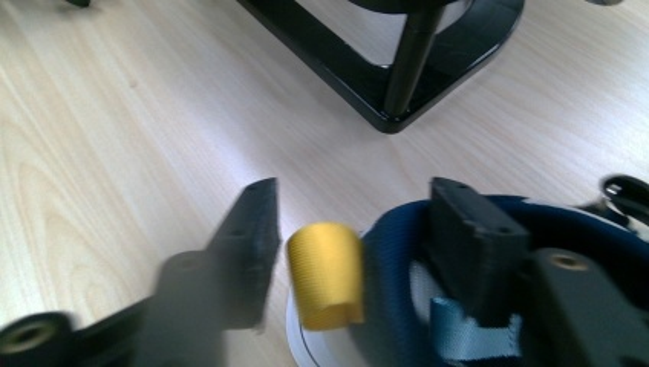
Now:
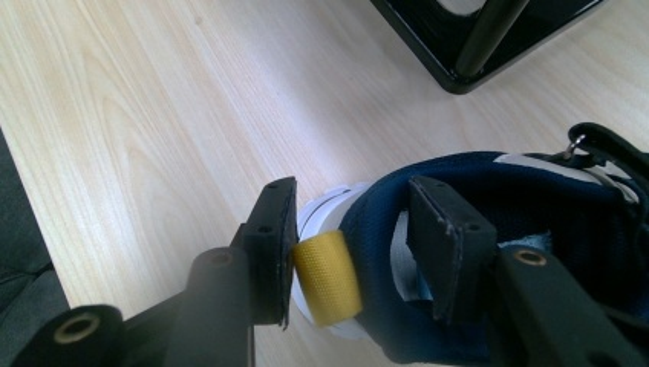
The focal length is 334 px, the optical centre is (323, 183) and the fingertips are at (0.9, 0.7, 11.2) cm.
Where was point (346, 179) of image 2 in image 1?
[292, 223]
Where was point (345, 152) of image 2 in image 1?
[288, 196]
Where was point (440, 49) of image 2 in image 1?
[368, 94]
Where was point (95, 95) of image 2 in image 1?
[10, 162]
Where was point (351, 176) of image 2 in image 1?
[296, 219]
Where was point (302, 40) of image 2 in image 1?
[238, 96]
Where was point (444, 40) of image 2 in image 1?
[370, 86]
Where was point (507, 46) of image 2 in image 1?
[426, 88]
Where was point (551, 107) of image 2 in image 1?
[475, 138]
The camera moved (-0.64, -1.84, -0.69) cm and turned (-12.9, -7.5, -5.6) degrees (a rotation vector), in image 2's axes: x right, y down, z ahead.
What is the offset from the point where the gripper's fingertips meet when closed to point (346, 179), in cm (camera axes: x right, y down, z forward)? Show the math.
In image 1: (292, 223)
Lens distortion: small
Without the rotation = (292, 223) rotated by (12.9, 7.5, 5.6) degrees = (336, 146)
Parallax in y = 146 − 179 = -33 px
Pixels from centre = 146 − 183 = -37 px
Depth = (focal length × move down − pixels from centre × move ahead) ÷ parallax = (334 × (-1.84) − (-37) × (-0.69)) ÷ (-33) = (-614.56 − 25.53) ÷ (-33) = -640.09 ÷ (-33) = 19.4 cm
Right of the camera = (x − centre x) × depth ÷ focal length = (346 − 323) × 19.4 ÷ 334 = 1.3 cm
Down from the camera = (y − centre y) × depth ÷ focal length = (179 − 183) × 19.4 ÷ 334 = -0.2 cm
Offset = (right, down, depth) − fingertips = (1.3, -0.2, 19.4) − (0.9, 0.7, 11.2) = (0.4, -0.9, 8.2) cm
Would the fingertips close on that exact spot? no
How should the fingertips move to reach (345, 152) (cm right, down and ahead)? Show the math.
In image 1: (288, 196)
Lens distortion: small
Without the rotation = (288, 196) rotated by (12.9, 7.5, 5.6) degrees = (334, 119)
Parallax in y = 119 − 152 = -33 px
Pixels from centre = 119 − 183 = -64 px
Depth = (focal length × move down − pixels from centre × move ahead) ÷ parallax = (334 × (-1.84) − (-64) × (-0.69)) ÷ (-33) = (-614.56 − 44.16) ÷ (-33) = -658.72 ÷ (-33) = 20.0 cm
Right of the camera = (x − centre x) × depth ÷ focal length = (345 − 323) × 20.0 ÷ 334 = 1.3 cm
Down from the camera = (y − centre y) × depth ÷ focal length = (152 − 183) × 20.0 ÷ 334 = -1.9 cm
Offset = (right, down, depth) − fingertips = (1.3, -1.9, 20.0) − (0.9, 0.7, 11.2) = (0.4, -2.6, 8.8) cm
Would the fingertips close on that exact spot? no
